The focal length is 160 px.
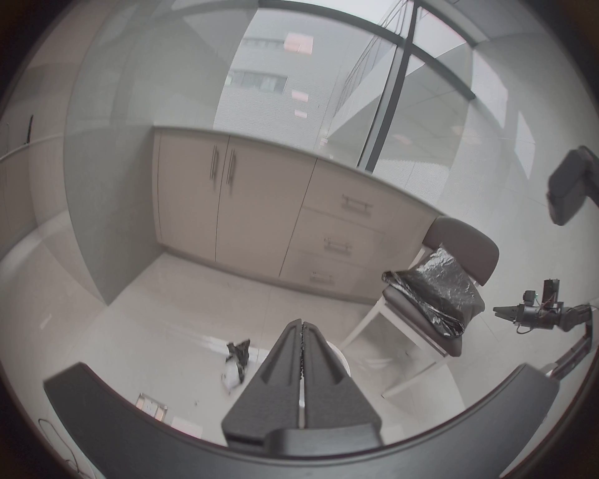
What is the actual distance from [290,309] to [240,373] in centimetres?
45.1

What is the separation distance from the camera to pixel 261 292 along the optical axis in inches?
36.15

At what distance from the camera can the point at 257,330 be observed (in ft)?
2.307

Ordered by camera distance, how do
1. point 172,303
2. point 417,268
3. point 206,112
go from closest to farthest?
point 417,268, point 172,303, point 206,112

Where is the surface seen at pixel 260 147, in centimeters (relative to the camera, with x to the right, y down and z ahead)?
(-15.3, -37.3, 58.6)

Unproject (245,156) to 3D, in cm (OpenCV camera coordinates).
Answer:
(-22.1, -34.4, 60.1)

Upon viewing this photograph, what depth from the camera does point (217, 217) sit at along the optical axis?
0.729m

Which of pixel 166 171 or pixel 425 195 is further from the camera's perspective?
pixel 425 195

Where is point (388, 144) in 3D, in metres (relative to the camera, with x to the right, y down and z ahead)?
(0.626, -0.674, 0.942)

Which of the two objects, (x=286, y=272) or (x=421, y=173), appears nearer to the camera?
(x=286, y=272)

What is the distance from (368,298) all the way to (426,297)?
608 millimetres

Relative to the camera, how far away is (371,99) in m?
0.846

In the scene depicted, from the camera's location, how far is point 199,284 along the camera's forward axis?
80.9 cm

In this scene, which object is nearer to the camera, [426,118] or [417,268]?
[417,268]

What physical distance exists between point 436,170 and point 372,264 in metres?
1.016

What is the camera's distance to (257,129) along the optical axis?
38.67 inches

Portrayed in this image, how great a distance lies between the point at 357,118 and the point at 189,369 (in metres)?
1.648

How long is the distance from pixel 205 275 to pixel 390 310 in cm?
96.8

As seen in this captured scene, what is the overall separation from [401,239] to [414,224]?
105 mm

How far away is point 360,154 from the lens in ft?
3.380

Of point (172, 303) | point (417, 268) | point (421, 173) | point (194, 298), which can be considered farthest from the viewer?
point (421, 173)

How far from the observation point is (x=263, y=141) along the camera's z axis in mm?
575

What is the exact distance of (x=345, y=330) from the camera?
0.844 m
